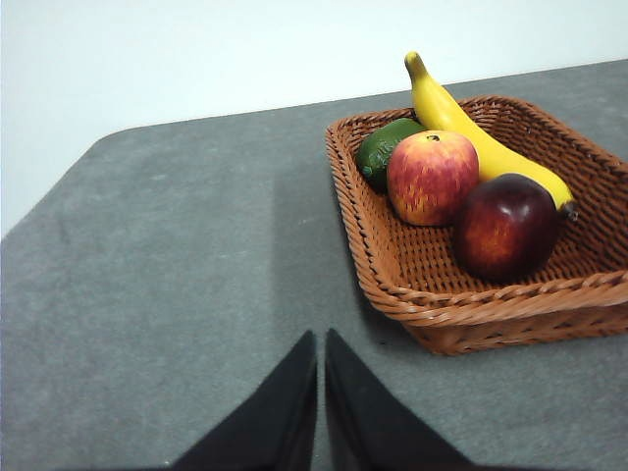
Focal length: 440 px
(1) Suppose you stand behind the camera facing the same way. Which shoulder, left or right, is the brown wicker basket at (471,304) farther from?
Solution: Left
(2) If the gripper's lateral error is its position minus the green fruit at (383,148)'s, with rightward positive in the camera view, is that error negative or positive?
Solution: Negative
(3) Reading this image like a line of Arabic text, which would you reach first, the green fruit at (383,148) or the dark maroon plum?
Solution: The dark maroon plum
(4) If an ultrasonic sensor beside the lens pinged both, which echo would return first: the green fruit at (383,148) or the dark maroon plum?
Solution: The dark maroon plum
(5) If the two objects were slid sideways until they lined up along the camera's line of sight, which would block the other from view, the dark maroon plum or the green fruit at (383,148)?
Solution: The dark maroon plum
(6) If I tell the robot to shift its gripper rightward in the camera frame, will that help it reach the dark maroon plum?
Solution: Yes
